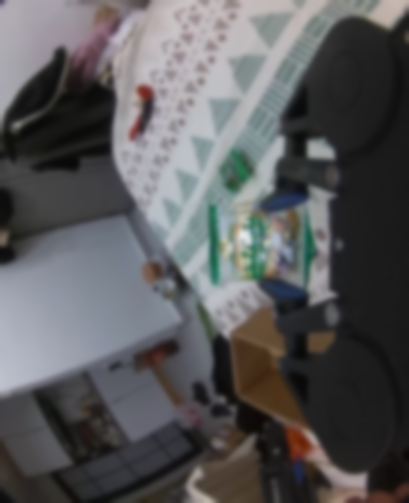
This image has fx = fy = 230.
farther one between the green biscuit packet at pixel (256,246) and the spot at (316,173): The green biscuit packet at pixel (256,246)
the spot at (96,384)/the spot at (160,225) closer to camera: The spot at (160,225)
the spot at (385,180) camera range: 38mm
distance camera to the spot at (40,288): 1143mm
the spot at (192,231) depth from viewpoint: 485mm
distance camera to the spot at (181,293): 1411mm
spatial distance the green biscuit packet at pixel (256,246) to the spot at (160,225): 449mm
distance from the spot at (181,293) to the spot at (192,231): 989mm
